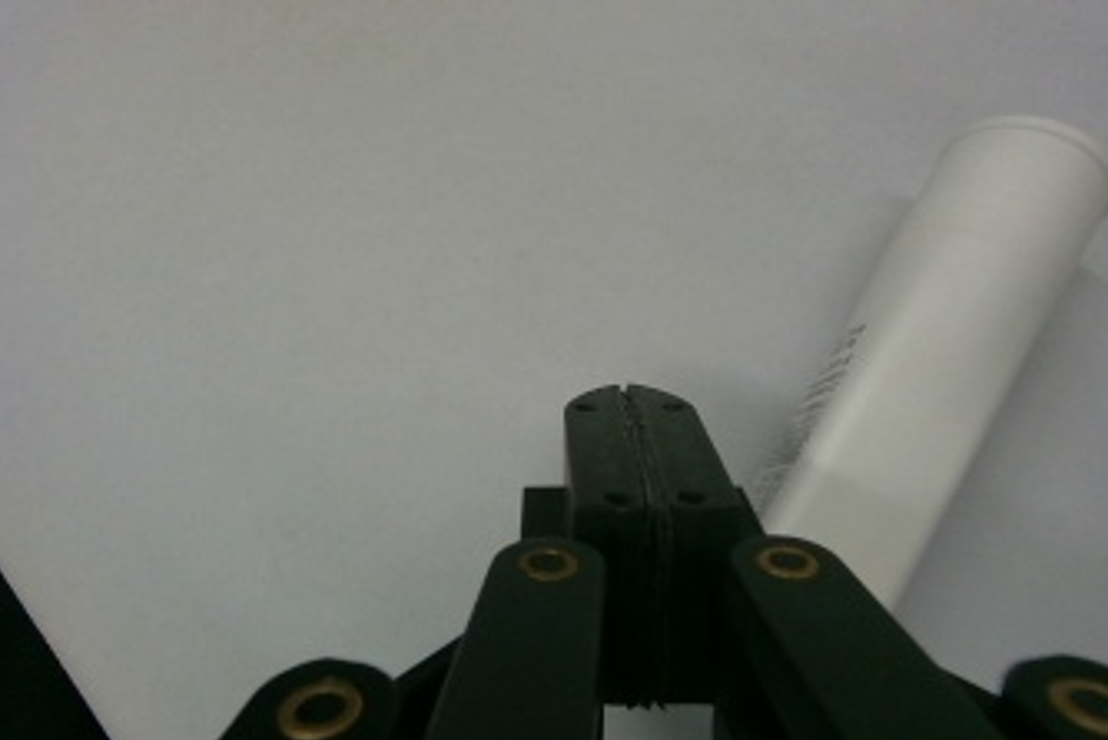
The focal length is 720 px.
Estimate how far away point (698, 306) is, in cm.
12.7
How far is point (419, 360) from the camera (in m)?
0.14
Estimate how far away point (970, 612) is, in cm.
10.1
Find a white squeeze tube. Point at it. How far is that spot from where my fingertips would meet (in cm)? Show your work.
Where the fingertips would meet: pixel (619, 439), depth ≈ 11.2 cm
White squeeze tube: pixel (976, 267), depth ≈ 11.8 cm
Forward = object depth - fingertip depth = 11.8 - 11.2 = 0.6 cm
Right of the fingertips ≈ 5.9 cm
Down from the fingertips ≈ -2.8 cm
Total distance = sqrt(forward^2 + right^2 + down^2) = sqrt(0.6^2 + 5.9^2 + (-2.8)^2) = 6.6 cm
